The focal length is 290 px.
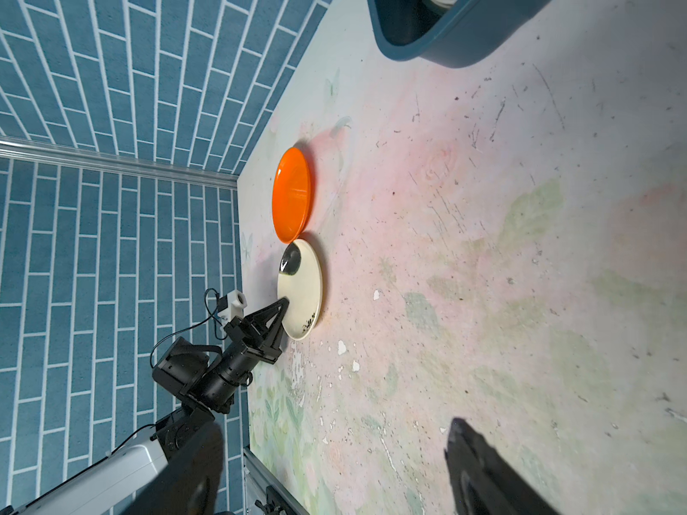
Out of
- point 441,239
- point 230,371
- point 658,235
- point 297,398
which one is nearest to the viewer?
point 658,235

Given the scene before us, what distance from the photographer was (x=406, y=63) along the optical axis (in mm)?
304

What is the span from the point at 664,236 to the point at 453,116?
159 millimetres

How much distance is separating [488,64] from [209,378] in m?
0.497

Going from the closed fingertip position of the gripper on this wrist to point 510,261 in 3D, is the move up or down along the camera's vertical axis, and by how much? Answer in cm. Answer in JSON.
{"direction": "up", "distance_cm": 5.1}

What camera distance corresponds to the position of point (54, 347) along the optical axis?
59.5 centimetres

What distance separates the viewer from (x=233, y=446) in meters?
0.740

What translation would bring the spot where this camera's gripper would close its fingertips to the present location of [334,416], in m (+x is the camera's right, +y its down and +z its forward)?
(-0.008, 0.155, 0.305)

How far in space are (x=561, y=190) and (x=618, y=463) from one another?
149mm

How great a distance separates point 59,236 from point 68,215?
5.3cm

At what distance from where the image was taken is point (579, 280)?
0.597ft

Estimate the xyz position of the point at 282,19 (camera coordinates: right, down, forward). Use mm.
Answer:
(-99, -356, 473)

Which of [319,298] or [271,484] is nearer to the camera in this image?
[319,298]

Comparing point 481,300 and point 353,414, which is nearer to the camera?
point 481,300

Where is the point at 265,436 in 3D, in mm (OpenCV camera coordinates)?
(-175, 376, 625)

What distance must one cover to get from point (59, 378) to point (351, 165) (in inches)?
29.66

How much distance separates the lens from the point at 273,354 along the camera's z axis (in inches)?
18.74

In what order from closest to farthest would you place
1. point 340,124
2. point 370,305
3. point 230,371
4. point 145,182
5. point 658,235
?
point 658,235 < point 370,305 < point 340,124 < point 230,371 < point 145,182

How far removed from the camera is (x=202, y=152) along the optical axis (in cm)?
76.3

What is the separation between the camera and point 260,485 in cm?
61.6

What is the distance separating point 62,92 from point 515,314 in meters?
0.801

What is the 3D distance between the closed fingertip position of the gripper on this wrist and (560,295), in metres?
0.175

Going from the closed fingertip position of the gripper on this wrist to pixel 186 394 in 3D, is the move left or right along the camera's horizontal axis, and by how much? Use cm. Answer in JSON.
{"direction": "left", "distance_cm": 23.1}

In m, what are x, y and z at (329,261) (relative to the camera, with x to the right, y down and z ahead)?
(-0.021, 0.007, 0.418)

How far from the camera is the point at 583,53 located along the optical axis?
0.610ft

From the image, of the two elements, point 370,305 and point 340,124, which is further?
point 340,124

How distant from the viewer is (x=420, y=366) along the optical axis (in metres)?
0.278
